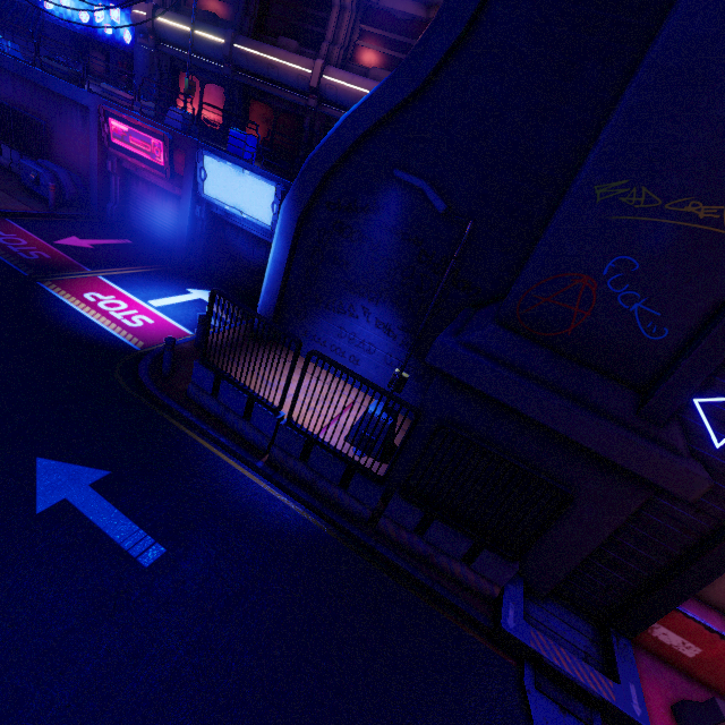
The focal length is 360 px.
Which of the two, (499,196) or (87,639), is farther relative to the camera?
(499,196)

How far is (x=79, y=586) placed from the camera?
506 cm

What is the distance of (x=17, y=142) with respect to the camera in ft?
55.5

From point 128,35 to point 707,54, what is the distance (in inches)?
1513

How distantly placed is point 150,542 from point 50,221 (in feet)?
50.5

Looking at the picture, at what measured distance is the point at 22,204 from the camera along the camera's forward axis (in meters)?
14.6

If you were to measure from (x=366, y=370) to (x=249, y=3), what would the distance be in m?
18.5

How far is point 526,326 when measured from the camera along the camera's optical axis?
6.21m

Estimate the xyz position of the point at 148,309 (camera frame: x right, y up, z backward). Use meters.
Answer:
(-6.86, 1.69, -11.65)

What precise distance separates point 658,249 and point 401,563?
6.66m

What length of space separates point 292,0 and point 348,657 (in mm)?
23621

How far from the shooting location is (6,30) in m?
24.2

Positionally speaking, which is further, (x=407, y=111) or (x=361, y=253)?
(x=361, y=253)

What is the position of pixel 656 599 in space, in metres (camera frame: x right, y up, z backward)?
(5.22, -4.22, -6.44)

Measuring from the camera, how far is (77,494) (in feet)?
20.0

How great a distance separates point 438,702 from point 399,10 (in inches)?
845

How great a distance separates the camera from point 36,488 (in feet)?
19.5

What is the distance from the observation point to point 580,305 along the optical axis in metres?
5.78

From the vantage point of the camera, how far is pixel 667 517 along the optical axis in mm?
6145

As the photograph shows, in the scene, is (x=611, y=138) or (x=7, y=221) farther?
(x=7, y=221)

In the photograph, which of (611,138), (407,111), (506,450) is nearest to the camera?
(611,138)

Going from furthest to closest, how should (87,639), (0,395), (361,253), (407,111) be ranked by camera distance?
(361,253) > (407,111) > (0,395) > (87,639)

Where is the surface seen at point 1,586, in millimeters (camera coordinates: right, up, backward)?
(-4755, -2949, -4777)
